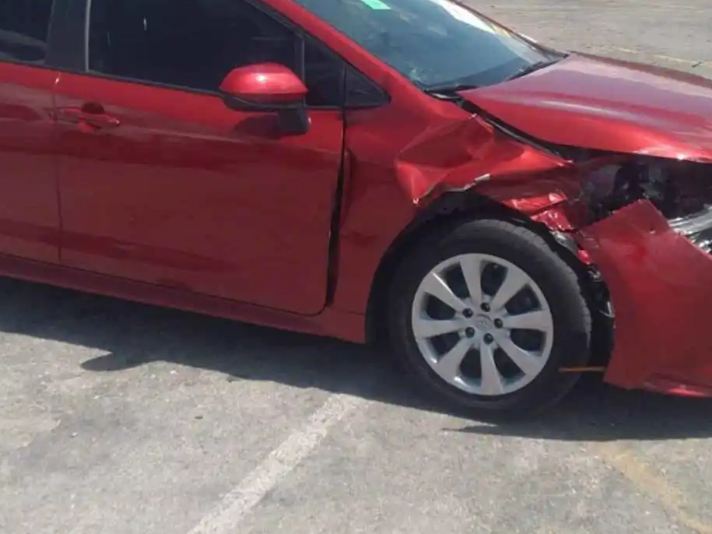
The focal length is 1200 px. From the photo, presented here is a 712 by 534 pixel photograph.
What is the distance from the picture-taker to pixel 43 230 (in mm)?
4757

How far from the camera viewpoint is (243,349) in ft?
15.7

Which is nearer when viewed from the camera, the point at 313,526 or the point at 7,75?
the point at 313,526

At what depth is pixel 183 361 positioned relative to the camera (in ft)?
15.3

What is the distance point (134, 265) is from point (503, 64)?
5.50 ft

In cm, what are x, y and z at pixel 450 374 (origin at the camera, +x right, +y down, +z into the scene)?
(32, 37, 417)

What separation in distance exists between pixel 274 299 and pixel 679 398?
1.49 m

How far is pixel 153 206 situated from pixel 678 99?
1993 mm

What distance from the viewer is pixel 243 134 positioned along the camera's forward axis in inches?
168

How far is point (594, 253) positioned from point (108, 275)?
1.92 meters

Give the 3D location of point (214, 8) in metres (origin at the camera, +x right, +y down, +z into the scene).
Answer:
(-0.54, -0.98, 4.47)

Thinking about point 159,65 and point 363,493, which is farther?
point 159,65

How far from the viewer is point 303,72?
4.26m

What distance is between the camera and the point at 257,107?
13.7 feet

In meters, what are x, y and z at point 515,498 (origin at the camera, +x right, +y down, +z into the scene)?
(0.48, 0.69, 3.69)

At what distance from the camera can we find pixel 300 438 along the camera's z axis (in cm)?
405

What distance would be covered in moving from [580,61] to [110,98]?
2030mm

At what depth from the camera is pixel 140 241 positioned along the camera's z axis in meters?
4.56

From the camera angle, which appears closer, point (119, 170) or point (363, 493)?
point (363, 493)

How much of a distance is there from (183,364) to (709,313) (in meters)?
1.96

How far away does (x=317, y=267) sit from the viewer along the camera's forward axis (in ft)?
14.0
